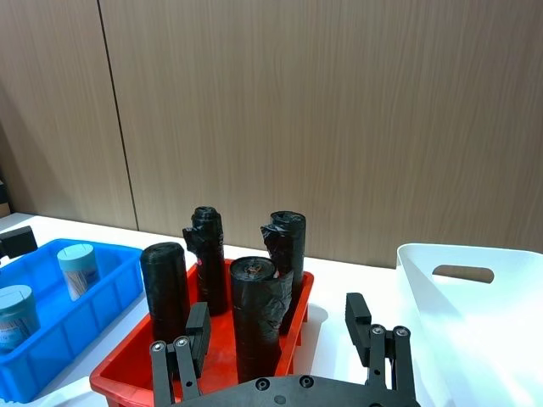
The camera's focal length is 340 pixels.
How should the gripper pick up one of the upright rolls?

Close the jaws gently around its sides and lift it straight up without knocking its neighbours.

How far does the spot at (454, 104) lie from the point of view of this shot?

Approximately 19.0 in.

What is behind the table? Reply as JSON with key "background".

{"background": "wood-grain panels"}

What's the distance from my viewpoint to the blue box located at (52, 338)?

Approximately 14.9 in.

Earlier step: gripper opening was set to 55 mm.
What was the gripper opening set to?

55 mm

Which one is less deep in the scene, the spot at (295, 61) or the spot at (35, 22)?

The spot at (295, 61).

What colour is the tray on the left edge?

bright blue

